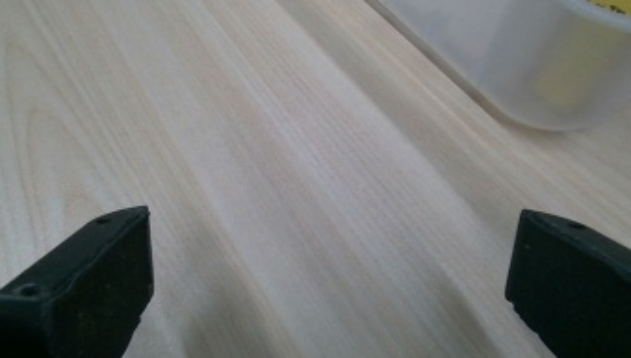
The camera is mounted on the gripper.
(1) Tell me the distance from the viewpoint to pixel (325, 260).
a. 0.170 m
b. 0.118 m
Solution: b
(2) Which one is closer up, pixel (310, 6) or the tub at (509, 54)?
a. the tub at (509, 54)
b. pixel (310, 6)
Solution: a
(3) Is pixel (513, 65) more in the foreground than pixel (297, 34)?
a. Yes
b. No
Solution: a
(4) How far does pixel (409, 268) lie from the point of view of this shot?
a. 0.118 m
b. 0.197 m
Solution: a
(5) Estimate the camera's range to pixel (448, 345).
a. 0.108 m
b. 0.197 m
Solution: a
